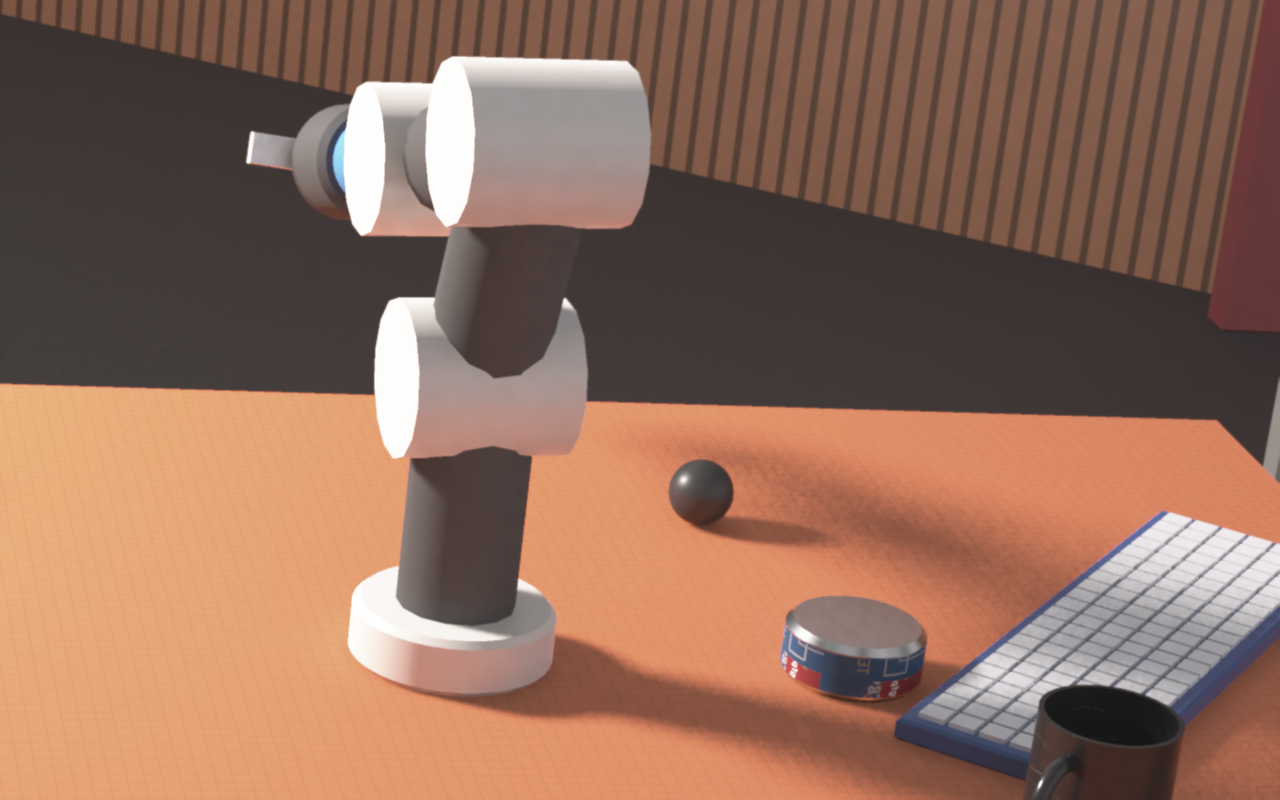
What distance separates the ball at <701, 492> from the camera? Roughly is fine.
Answer: It's 2.4 meters away.
quick check: the keyboard at <1115, 631> or the point at <1142, 230> closer to cam?
Answer: That would be the keyboard at <1115, 631>.
How do the point at <675, 365> and the point at <439, 612> compare, which is closer to the camera?
Answer: I'd say the point at <439, 612>.
Find the distance between the can at <853, 649> and the camera. Roughly is fine.
Answer: Approximately 2.2 meters.
Kindly provide the distance between the keyboard at <1115, 631> and the ball at <701, 492>. Roughly is fine.
Answer: The distance is about 0.3 meters.
Compute the depth of the point at <992, 709> in camera coordinates. Roughly is fine.
Answer: Depth: 2.2 meters.
